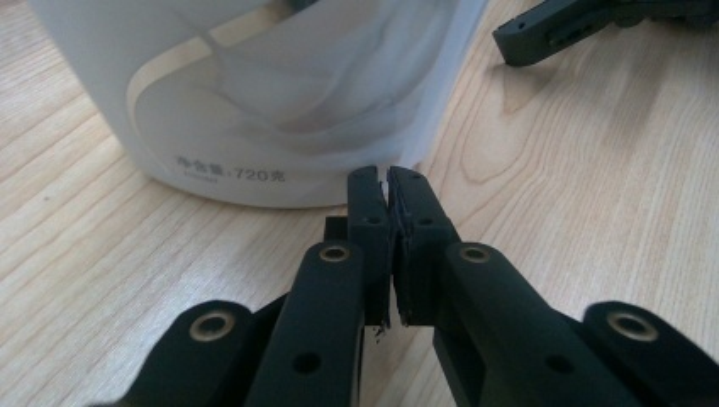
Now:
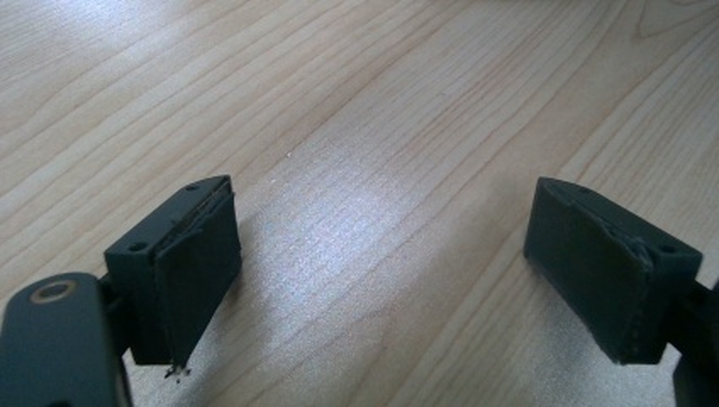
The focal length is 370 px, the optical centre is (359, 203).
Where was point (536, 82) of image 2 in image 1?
hidden
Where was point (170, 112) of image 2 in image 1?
out of view
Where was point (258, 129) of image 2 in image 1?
out of view
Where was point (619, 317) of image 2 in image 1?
on the gripper
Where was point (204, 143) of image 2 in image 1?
out of view
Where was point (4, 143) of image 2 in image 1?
out of view
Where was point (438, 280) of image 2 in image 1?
out of view
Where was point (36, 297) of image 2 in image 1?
on the gripper
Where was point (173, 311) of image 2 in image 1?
on the gripper
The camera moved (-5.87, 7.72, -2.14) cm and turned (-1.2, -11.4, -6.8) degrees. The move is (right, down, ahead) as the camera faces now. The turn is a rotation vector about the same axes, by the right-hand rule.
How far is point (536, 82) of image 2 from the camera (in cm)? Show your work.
Same point in image 1: hidden, so can't triangulate
Estimated depth ≈ 13.1 cm
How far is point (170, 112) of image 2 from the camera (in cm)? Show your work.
Same point in image 1: out of view, so can't triangulate
Estimated depth ≈ 12.2 cm
